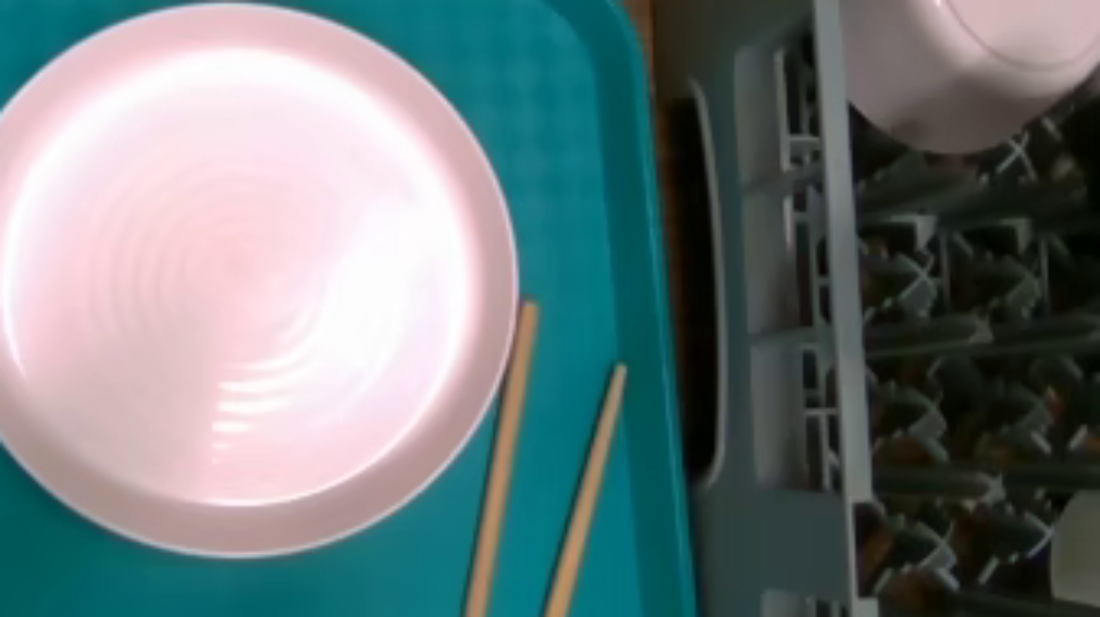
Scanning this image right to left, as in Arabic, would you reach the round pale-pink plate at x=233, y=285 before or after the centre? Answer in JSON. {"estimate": "after"}
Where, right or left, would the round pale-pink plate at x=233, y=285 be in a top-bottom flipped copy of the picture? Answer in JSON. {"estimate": "left"}
